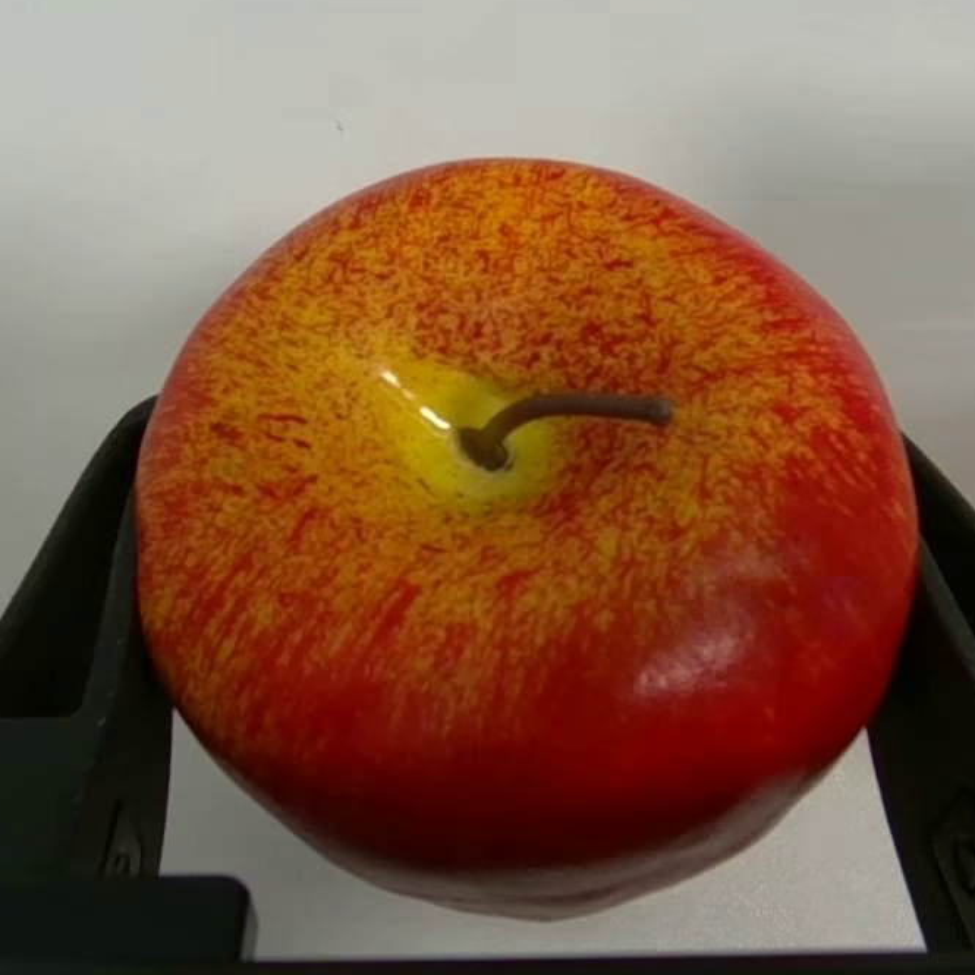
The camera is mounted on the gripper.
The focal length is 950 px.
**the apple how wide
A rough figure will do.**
About 7 cm.

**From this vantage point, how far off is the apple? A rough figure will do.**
About 7 cm.

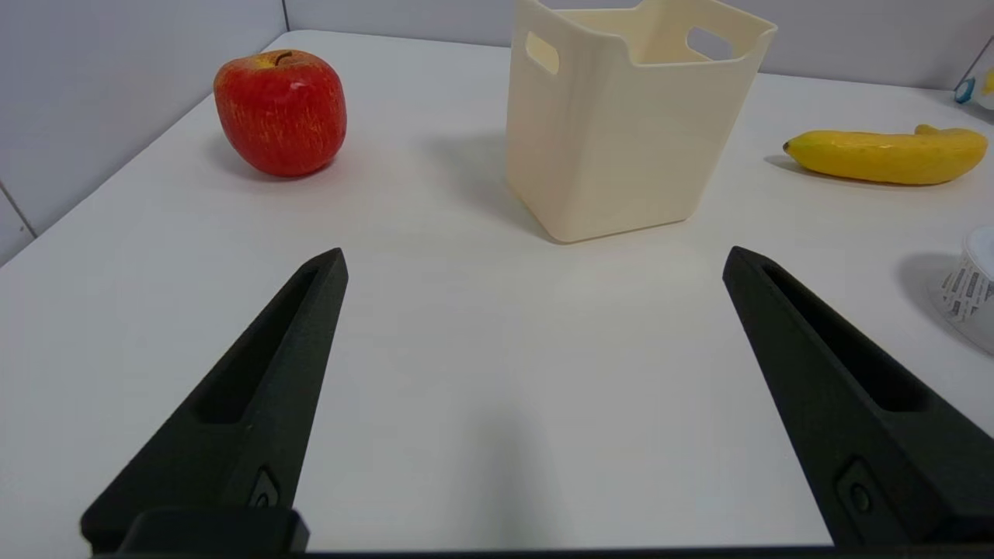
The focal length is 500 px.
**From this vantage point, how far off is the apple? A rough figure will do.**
About 30 cm.

